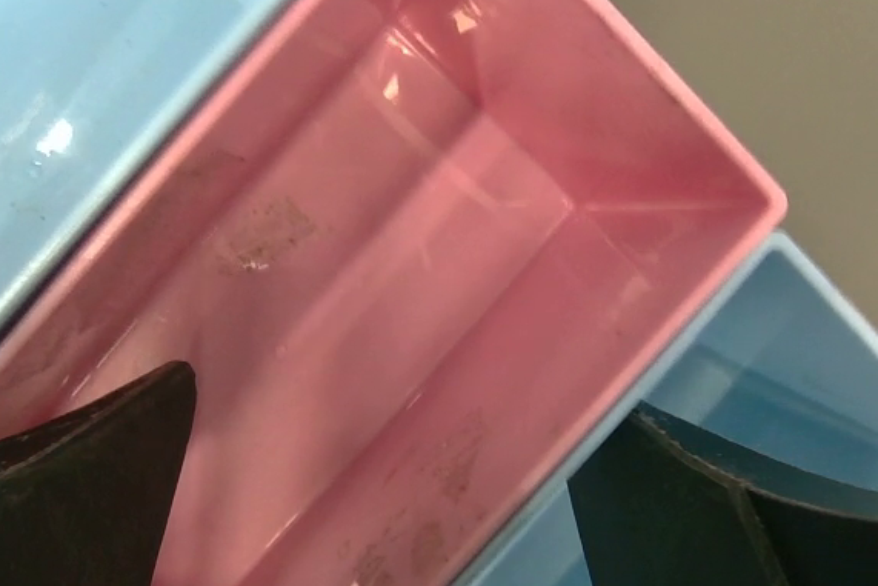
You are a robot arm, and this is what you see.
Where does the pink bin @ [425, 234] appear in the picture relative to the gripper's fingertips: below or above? Above
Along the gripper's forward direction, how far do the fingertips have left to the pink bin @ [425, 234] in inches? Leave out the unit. 1.2
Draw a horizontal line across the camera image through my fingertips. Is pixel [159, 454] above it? No
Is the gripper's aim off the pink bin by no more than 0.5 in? No
